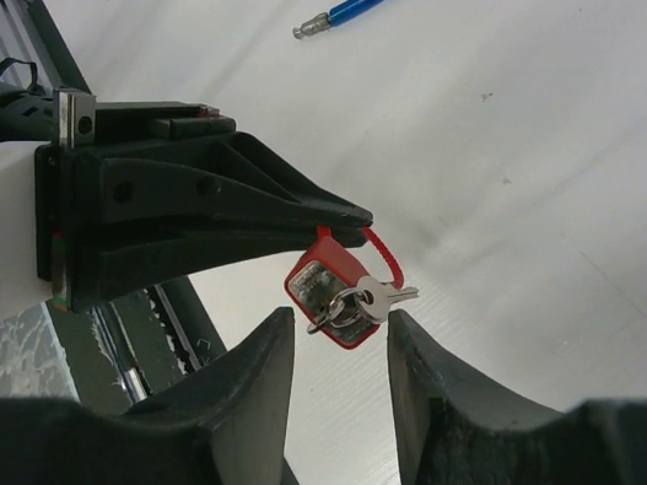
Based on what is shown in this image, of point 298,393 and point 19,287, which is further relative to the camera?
point 298,393

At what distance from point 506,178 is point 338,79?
157 millimetres

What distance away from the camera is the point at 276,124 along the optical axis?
40.0 centimetres

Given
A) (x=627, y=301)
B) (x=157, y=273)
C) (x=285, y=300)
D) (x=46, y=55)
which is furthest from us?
(x=46, y=55)

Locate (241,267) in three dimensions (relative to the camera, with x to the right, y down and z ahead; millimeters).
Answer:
(-66, 20, 390)

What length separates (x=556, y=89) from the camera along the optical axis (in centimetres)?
29.3

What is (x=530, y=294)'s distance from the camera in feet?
0.911

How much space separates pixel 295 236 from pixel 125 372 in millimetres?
296

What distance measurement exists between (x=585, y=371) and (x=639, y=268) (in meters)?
0.064

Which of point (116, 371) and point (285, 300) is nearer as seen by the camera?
point (285, 300)

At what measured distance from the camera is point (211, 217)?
193 mm

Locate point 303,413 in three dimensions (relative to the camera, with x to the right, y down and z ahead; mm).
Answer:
(-14, 121, 336)

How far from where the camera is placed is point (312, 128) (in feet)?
1.250

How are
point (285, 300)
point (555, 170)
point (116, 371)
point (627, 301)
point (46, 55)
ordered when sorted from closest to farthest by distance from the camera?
point (627, 301), point (555, 170), point (285, 300), point (116, 371), point (46, 55)

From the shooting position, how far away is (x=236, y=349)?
106mm

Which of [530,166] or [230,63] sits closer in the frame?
[530,166]

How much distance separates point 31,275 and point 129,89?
39.1 cm

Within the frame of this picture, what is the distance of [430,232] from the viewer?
0.316 metres

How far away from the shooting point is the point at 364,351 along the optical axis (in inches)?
12.70

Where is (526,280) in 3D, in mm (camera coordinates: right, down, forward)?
(121, 23, 281)

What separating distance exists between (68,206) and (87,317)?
1.121 ft

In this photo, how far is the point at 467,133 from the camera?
1.040 feet

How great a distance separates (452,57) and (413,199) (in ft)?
0.340
